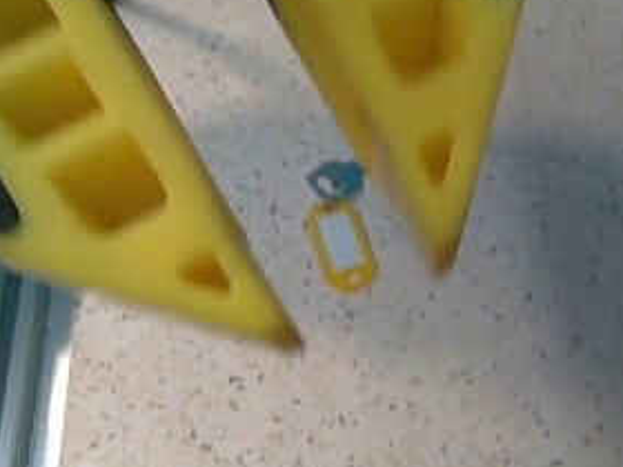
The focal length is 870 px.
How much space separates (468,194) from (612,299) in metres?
0.265

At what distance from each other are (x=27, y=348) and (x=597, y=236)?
0.810 ft

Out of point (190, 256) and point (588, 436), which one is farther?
point (588, 436)

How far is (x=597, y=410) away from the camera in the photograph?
321mm

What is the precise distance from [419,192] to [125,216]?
0.038 meters

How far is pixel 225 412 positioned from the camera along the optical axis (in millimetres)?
344

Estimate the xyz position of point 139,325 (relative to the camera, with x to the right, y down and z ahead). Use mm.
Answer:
(-71, 39, 374)

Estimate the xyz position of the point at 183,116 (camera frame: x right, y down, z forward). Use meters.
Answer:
(-0.063, -0.058, 0.448)

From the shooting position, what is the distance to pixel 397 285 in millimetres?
369

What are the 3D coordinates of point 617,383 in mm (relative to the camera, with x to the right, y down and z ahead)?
(119, 58, 327)

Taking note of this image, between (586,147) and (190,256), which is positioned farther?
(586,147)

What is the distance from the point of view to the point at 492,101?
0.352 feet

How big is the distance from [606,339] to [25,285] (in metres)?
0.253

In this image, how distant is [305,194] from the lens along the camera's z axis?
0.406 meters

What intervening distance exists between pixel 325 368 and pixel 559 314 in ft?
0.321

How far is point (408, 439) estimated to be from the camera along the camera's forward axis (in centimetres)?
32.6

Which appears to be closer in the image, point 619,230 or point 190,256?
point 190,256

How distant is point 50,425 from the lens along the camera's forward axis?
0.354 m

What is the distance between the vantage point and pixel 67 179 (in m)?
0.105

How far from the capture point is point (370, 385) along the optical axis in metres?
0.342

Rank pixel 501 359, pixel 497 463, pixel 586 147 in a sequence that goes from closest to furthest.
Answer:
pixel 497 463
pixel 501 359
pixel 586 147

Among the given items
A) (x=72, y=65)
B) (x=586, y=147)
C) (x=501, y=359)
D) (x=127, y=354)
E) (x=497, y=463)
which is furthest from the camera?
(x=586, y=147)

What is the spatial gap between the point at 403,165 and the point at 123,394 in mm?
273
